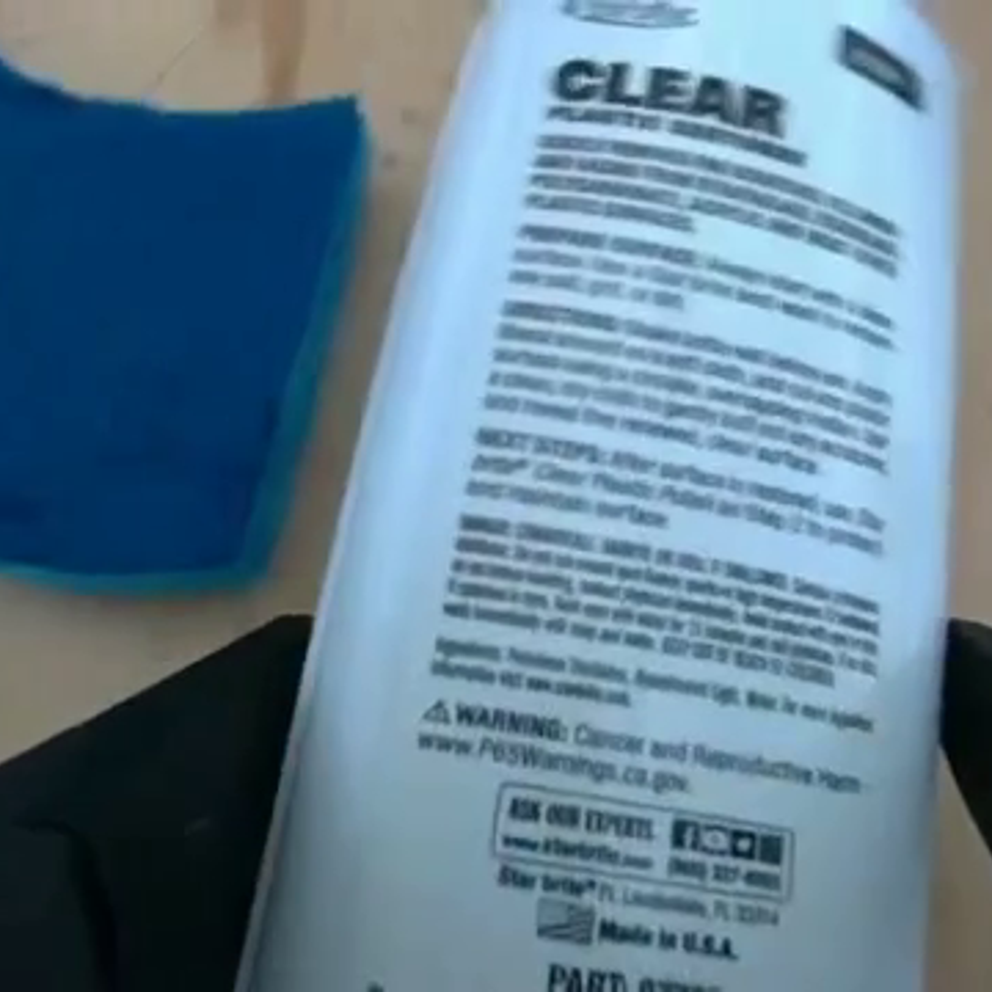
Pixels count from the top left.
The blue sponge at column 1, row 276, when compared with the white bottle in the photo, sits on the left.
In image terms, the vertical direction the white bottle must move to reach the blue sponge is up.
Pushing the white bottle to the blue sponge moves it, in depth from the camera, farther
